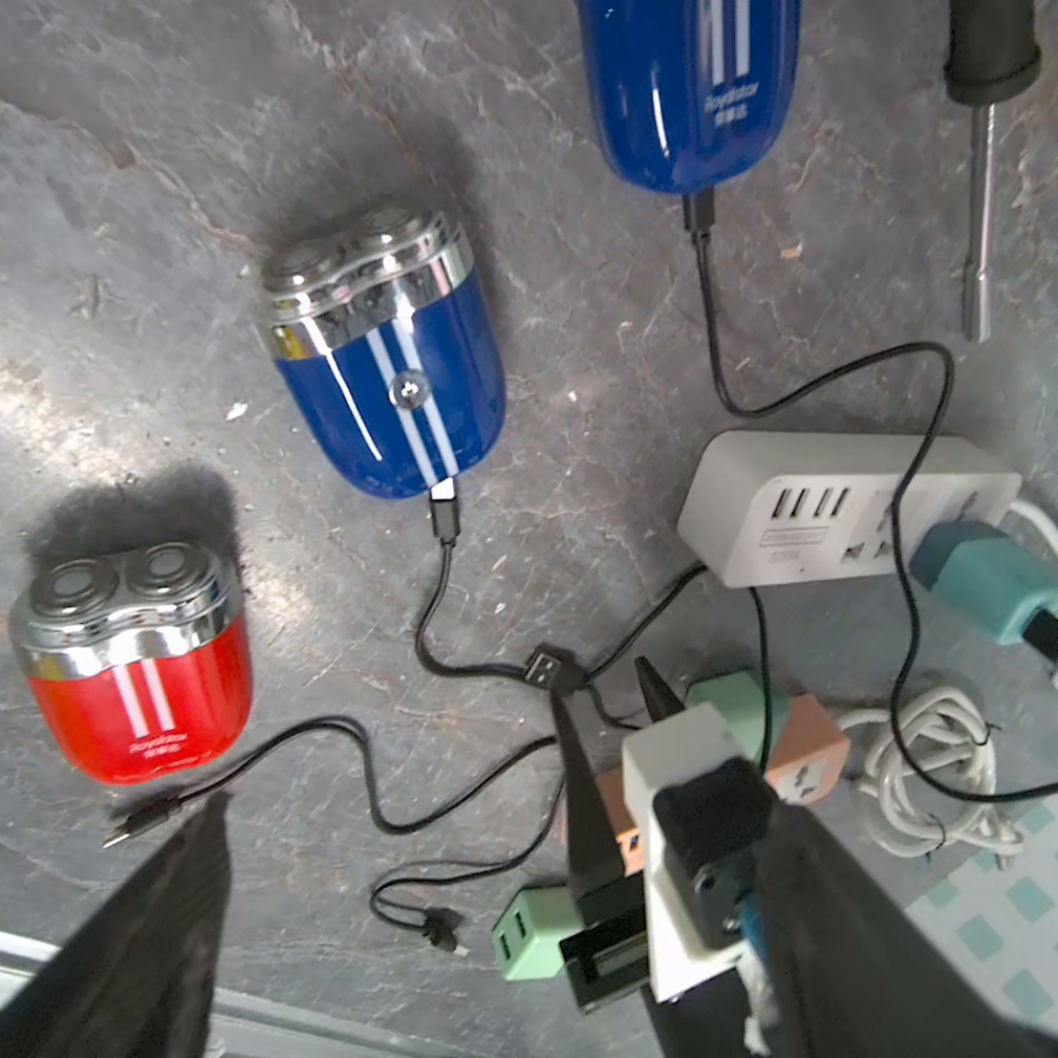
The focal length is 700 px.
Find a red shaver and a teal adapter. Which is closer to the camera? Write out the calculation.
Red shaver: pixel (134, 672), depth ≈ 18.7 cm
Teal adapter: pixel (992, 587), depth ≈ 28.1 cm
Compare the depths: 18.7 < 28.1
Closer: red shaver
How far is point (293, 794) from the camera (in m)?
0.281
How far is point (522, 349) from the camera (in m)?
0.223
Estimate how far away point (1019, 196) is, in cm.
27.2
